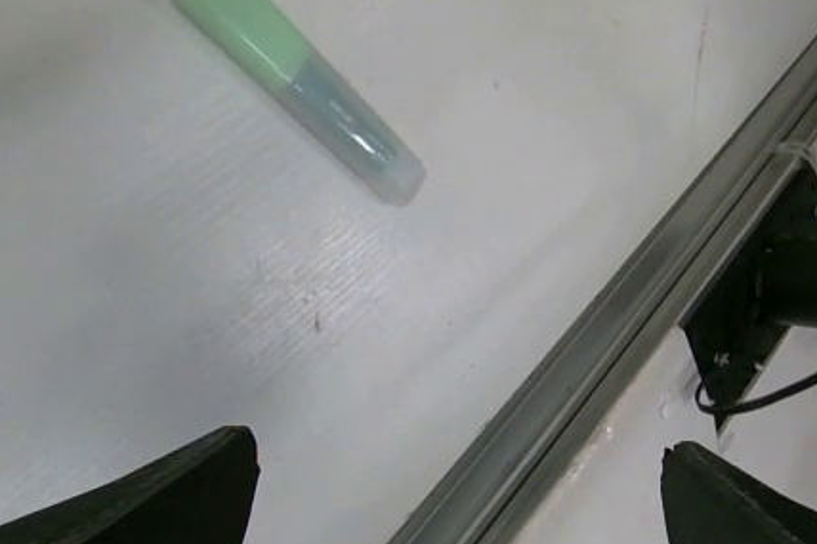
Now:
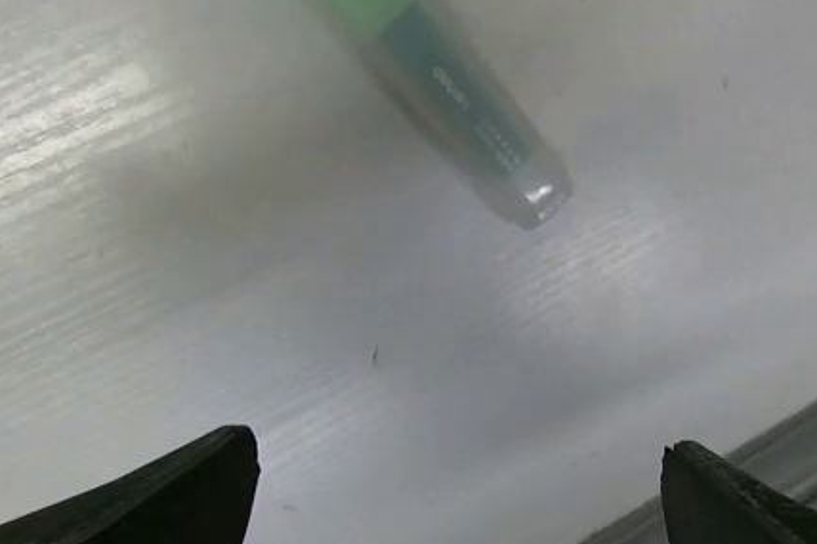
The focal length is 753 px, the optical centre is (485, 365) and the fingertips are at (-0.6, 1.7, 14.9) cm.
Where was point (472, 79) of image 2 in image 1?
[353, 105]
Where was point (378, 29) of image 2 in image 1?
[291, 77]
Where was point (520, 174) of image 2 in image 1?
[393, 167]
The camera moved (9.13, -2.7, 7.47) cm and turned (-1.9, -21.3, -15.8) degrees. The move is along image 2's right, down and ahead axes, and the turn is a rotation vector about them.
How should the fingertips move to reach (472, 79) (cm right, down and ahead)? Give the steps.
Same point in image 1: (353, 105)
Lens distortion: small
Without the rotation = (353, 105) rotated by (1.9, 21.3, 15.8) degrees = (716, 83)
Parallax in x = 716 − 472 = 244 px
Pixels from centre = 716 − 485 = 231 px
Depth = (focal length × move right − pixels from centre × move ahead) ÷ parallax = (753 × 9.13 − 231 × 7.47) ÷ 244 = (6874.89 − 1725.57) ÷ 244 = 5149.32 ÷ 244 = 21.1 cm
Right of the camera = (x − centre x) × depth ÷ focal length = (472 − 485) × 21.1 ÷ 753 = -0.4 cm
Down from the camera = (y − centre y) × depth ÷ focal length = (79 − 365) × 21.1 ÷ 753 = -8.0 cm
Offset = (right, down, depth) − fingertips = (-0.4, -8.0, 21.1) − (-0.6, 1.7, 14.9) = (0.2, -9.7, 6.2) cm
Would the fingertips close on that exact spot? no
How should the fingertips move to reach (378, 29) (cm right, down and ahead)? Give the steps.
Same point in image 1: (291, 77)
Lens distortion: small
Without the rotation = (291, 77) rotated by (1.9, 21.3, 15.8) degrees = (661, 46)
Parallax in x = 661 − 378 = 283 px
Pixels from centre = 661 − 485 = 176 px
Depth = (focal length × move right − pixels from centre × move ahead) ÷ parallax = (753 × 9.13 − 176 × 7.47) ÷ 283 = (6874.89 − 1314.72) ÷ 283 = 5560.17 ÷ 283 = 19.6 cm
Right of the camera = (x − centre x) × depth ÷ focal length = (378 − 485) × 19.6 ÷ 753 = -2.8 cm
Down from the camera = (y − centre y) × depth ÷ focal length = (29 − 365) × 19.6 ÷ 753 = -8.7 cm
Offset = (right, down, depth) − fingertips = (-2.8, -8.7, 19.6) − (-0.6, 1.7, 14.9) = (-2.2, -10.4, 4.7) cm
Would the fingertips close on that exact spot? no
